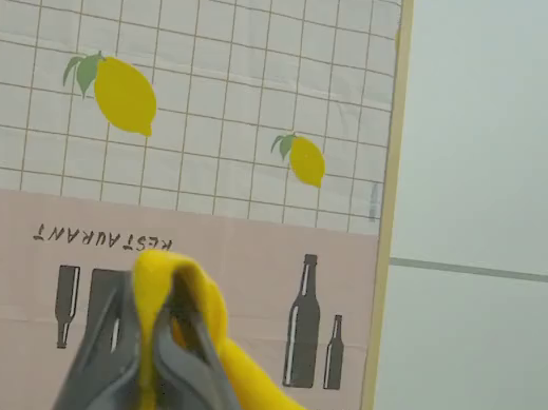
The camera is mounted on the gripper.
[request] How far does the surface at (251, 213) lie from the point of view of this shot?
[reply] about 27.6 inches
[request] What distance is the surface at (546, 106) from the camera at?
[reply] about 39.3 inches
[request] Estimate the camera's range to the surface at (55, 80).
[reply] about 23.8 inches
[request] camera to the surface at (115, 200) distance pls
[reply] about 24.6 inches
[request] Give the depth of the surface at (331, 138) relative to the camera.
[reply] about 30.0 inches
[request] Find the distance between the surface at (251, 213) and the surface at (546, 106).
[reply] about 22.5 inches
